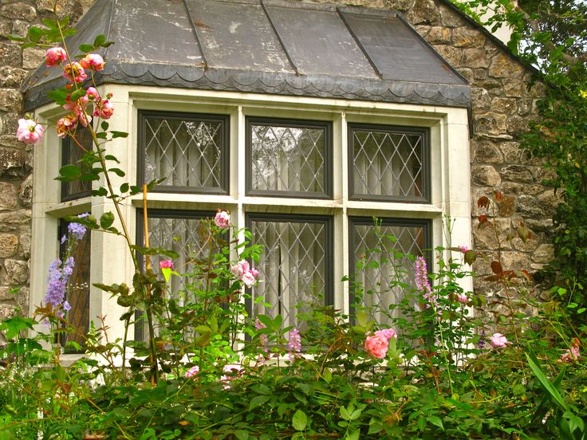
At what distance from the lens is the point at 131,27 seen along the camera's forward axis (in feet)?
17.5

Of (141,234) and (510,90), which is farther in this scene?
(510,90)

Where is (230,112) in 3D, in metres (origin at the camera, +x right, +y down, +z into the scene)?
(-0.38, -0.65, 5.26)

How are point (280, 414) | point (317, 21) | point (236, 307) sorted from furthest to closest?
point (317, 21) > point (236, 307) > point (280, 414)

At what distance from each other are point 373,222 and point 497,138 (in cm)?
131

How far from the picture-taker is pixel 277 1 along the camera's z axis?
6043 mm

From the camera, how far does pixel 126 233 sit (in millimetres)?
2979

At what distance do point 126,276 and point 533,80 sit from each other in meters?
3.27

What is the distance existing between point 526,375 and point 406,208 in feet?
8.66

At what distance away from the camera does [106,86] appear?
4.95 m

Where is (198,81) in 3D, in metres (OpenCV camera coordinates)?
(-0.56, -0.81, 5.03)

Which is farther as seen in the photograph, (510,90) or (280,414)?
(510,90)

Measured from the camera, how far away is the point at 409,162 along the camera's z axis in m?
5.64

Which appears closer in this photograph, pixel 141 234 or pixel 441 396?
pixel 441 396

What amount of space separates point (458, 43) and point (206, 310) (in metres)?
3.26

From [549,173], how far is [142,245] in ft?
9.75

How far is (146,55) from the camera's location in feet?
16.6

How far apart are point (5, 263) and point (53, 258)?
28cm

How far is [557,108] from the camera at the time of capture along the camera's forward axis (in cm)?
620

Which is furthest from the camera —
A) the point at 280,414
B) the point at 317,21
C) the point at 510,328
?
the point at 317,21

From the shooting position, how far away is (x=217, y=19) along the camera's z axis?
18.6 ft

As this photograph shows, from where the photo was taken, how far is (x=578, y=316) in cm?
580

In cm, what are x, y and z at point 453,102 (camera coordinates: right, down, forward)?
(102, -75, 551)
